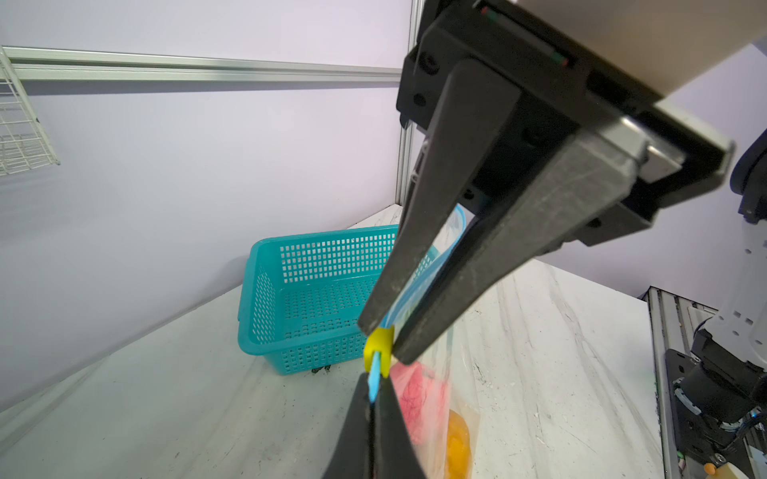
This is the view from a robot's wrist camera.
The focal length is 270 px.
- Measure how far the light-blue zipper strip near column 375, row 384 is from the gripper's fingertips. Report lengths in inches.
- About 0.5 in.
